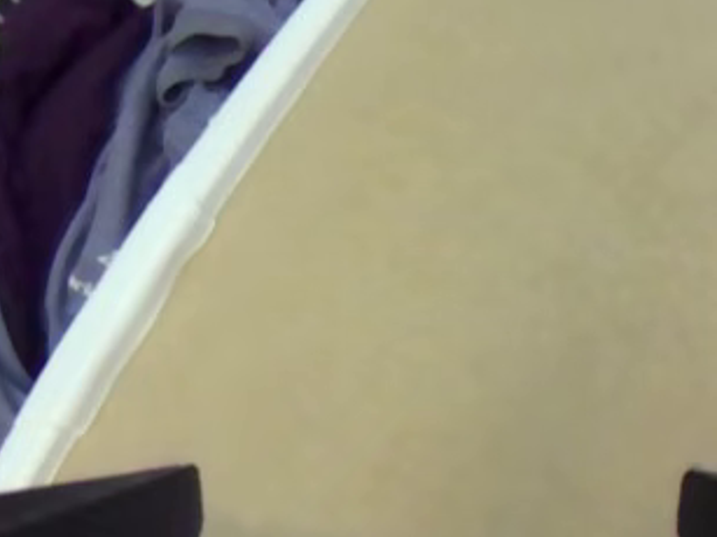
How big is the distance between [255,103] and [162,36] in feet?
0.575

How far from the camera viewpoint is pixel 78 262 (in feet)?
1.347

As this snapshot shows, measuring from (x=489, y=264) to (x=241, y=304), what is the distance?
9.7 centimetres

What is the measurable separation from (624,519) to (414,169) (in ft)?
0.519

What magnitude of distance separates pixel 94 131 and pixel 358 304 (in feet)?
0.740

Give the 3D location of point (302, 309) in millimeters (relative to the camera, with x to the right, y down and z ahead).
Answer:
(-22, 16, 309)

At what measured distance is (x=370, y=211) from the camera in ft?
1.043

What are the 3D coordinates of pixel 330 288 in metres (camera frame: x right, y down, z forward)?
(-0.011, 0.008, 0.310)

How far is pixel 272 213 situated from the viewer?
32.3cm

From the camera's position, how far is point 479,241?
308mm

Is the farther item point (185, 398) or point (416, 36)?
point (416, 36)

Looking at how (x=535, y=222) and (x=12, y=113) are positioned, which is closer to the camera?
(x=535, y=222)

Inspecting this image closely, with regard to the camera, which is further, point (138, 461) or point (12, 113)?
point (12, 113)

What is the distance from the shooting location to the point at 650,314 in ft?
0.951

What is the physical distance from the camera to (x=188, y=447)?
0.297m

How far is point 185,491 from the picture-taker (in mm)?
104

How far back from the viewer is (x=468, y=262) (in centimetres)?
30.6

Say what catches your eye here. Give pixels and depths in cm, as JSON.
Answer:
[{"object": "basket", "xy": [286, 71], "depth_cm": 33.2}]
